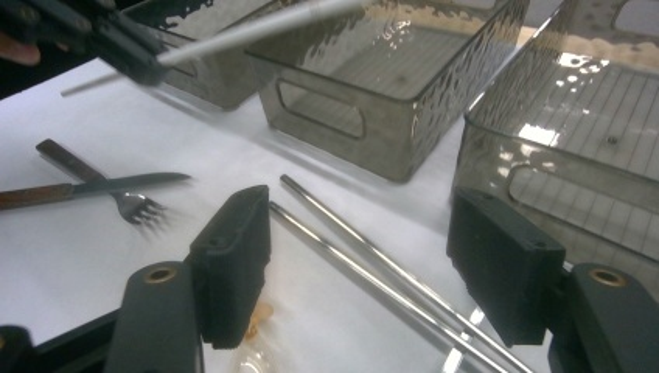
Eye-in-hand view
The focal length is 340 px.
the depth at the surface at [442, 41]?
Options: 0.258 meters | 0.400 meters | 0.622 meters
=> 0.400 meters
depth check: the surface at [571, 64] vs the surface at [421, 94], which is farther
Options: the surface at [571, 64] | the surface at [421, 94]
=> the surface at [571, 64]
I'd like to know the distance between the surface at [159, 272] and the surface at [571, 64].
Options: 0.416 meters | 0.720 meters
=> 0.416 meters
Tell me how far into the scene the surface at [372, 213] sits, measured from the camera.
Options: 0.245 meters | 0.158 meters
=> 0.245 meters
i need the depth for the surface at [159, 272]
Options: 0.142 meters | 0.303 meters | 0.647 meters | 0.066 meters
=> 0.066 meters
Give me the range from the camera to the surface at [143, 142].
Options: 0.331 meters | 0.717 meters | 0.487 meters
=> 0.331 meters
